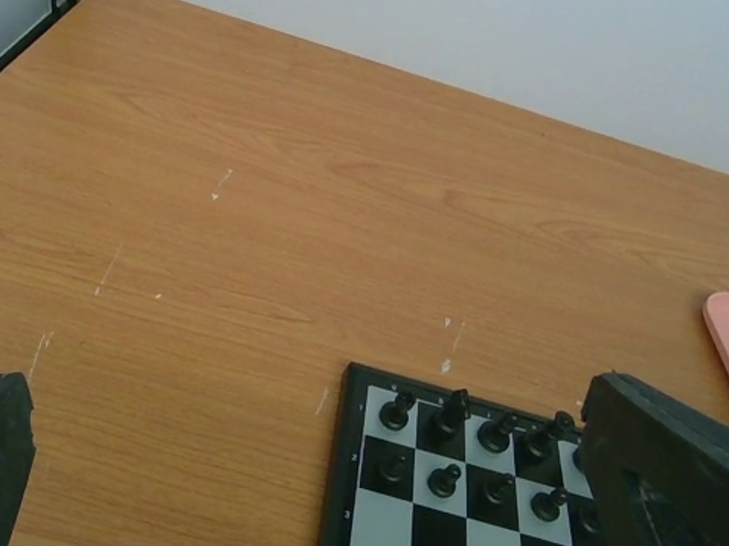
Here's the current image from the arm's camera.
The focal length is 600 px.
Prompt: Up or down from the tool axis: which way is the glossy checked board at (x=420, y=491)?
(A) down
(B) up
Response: A

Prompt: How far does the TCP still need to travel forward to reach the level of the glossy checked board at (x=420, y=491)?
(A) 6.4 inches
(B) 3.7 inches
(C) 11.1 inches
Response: A

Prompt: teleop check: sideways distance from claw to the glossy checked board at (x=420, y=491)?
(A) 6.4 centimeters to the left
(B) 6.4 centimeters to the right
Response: B

